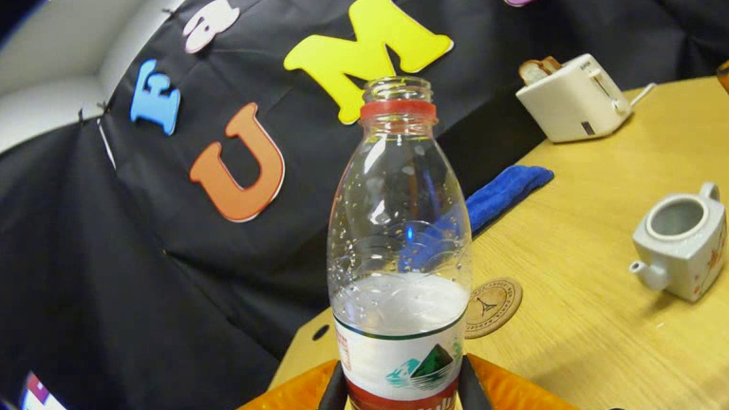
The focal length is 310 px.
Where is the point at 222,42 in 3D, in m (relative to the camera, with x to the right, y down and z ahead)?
(-0.438, -0.559, 0.711)

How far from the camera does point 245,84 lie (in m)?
0.714

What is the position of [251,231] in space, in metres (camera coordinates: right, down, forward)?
(-0.296, 0.070, 0.747)

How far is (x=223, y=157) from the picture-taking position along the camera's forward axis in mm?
745

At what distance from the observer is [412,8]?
0.576 metres

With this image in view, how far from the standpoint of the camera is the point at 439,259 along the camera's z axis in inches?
3.88

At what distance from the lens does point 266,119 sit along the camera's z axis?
704 mm

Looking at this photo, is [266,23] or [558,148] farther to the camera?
[266,23]

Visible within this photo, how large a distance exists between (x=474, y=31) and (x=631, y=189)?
1.764ft

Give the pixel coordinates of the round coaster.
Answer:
(492,306)

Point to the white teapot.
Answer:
(682,241)

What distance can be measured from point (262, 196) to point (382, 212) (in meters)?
0.680

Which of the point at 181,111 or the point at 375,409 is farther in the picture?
the point at 181,111

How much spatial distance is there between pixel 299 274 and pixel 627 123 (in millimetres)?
843

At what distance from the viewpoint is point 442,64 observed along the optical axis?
0.588 m

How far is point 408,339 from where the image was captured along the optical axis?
95 mm

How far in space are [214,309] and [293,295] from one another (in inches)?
10.33

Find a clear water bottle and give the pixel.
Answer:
(400, 269)

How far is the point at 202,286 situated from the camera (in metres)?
0.776

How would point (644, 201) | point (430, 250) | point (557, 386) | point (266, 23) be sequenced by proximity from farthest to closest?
point (266, 23), point (644, 201), point (557, 386), point (430, 250)
